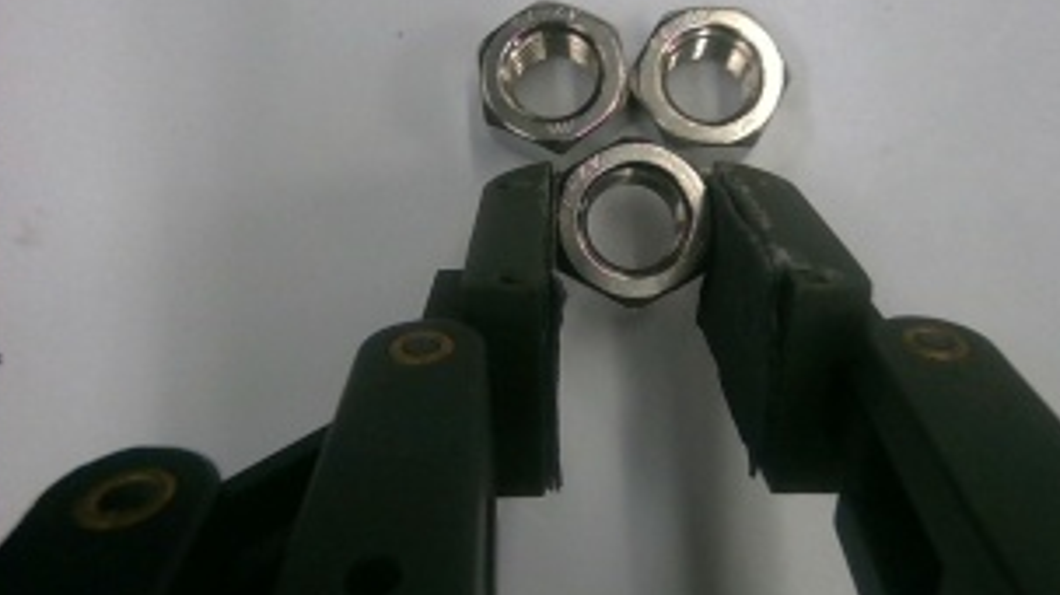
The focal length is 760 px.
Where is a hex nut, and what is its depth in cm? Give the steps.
Pixel: (701, 33)
Edge pixels: (634, 78), (785, 78)
Size in the image = 785 − 634 = 151 px
Actual size ≈ 2.1 cm
Distance = focal length × actual size / size in the image = 760 × 2.1 / 151 = 10.6 cm
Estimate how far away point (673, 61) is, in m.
0.11
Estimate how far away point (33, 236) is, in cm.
11.8
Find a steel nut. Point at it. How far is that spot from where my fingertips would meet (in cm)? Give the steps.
Where the fingertips would meet: at (639, 296), depth ≈ 11.2 cm
Steel nut: at (550, 33), depth ≈ 10.9 cm
Ahead = object depth − fingertip depth = 10.9 − 11.2 = -0.3 cm
Right of the fingertips ≈ -1.3 cm
Down from the fingertips ≈ -3.8 cm
Distance = √(ahead² + right² + down²) = √((-0.3)² + (-1.3)² + (-3.8)²) = 4.0 cm
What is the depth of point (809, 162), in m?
0.12
